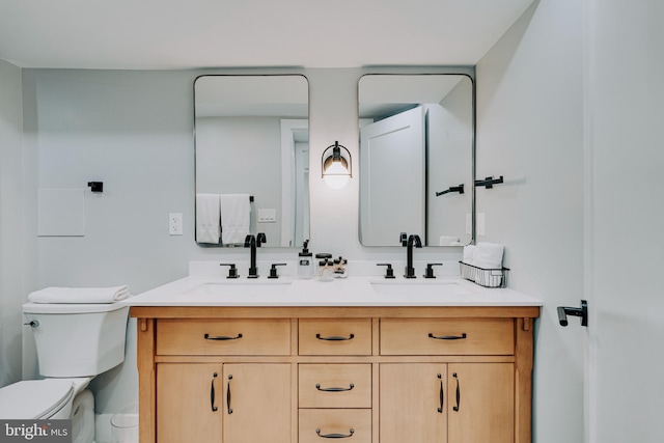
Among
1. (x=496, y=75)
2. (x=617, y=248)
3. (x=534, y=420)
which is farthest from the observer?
(x=496, y=75)

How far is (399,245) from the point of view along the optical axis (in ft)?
6.37

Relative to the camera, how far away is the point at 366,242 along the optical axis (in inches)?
76.9

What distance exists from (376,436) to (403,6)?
1.83 metres

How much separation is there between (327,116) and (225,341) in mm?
1348

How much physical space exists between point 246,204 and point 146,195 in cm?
62

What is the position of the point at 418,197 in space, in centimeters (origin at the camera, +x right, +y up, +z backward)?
(51, 14, -192)

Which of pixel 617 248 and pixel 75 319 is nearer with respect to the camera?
pixel 617 248

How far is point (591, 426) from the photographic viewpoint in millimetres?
889

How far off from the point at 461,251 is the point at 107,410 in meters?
2.33

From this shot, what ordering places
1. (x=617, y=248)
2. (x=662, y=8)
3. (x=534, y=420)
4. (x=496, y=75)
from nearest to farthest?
(x=662, y=8)
(x=617, y=248)
(x=534, y=420)
(x=496, y=75)

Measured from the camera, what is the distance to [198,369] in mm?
1379

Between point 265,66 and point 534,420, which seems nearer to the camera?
point 534,420

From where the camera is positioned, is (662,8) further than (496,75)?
No

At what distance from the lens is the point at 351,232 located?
1.97 metres

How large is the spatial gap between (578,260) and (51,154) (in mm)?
2727

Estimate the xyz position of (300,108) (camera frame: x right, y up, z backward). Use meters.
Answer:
(-0.19, 0.68, -1.93)

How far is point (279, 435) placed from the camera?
1.36m

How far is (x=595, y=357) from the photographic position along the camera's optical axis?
876 mm

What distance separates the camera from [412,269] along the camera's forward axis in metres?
1.88

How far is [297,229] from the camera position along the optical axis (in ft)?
6.42

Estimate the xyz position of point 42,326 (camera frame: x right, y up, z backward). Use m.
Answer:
(-1.55, -0.56, -1.73)

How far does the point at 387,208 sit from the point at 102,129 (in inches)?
70.3
